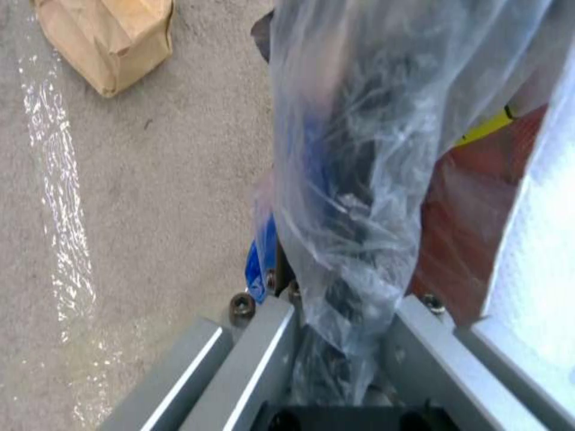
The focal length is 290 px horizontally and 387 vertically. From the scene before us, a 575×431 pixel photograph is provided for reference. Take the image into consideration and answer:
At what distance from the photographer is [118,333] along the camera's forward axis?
0.378 metres

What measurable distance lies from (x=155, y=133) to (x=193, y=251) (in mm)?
129

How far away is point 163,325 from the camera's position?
397mm

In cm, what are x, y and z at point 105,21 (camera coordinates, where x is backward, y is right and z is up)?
(-31.0, -19.4, 15.4)

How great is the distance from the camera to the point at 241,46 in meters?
0.421

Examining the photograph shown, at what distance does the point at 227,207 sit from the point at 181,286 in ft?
0.342

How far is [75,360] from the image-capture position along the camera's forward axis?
36.2 centimetres

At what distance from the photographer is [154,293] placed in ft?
1.284

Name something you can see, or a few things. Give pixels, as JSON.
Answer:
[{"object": "crinkly clear bag", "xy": [348, 180]}]

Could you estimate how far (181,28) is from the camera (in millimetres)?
393

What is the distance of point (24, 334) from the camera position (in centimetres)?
34.4

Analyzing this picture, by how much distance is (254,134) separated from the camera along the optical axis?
43.1 centimetres

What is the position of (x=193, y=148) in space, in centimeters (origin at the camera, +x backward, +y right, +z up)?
(-40.3, -12.9, 6.8)

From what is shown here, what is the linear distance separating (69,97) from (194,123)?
147 mm

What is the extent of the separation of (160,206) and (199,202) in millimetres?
51

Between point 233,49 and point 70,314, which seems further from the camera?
point 233,49

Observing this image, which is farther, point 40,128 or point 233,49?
point 233,49
